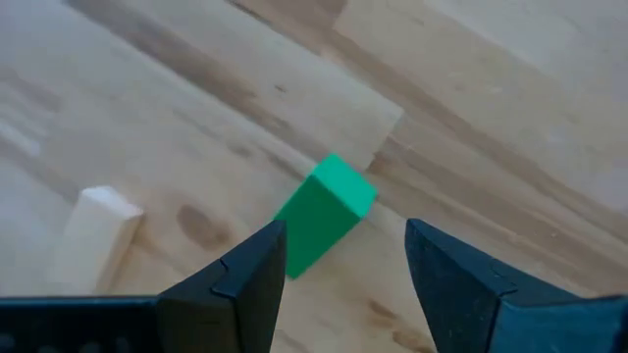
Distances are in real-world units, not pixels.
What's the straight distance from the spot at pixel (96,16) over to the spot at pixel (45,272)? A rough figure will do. I get 16 centimeters.
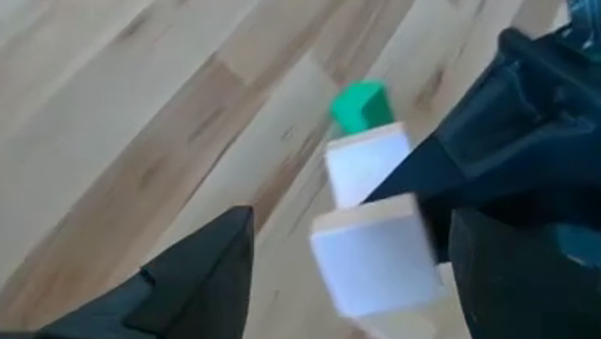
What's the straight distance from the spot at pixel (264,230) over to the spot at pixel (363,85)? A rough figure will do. I get 12 centimeters.
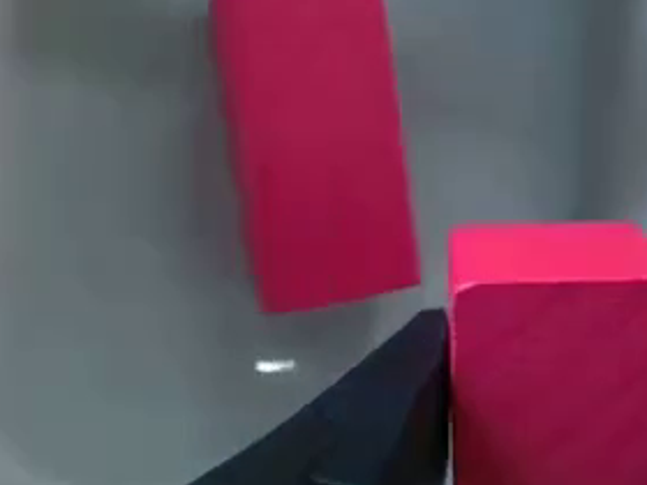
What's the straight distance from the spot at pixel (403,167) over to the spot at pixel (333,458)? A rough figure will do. I get 8 centimeters.
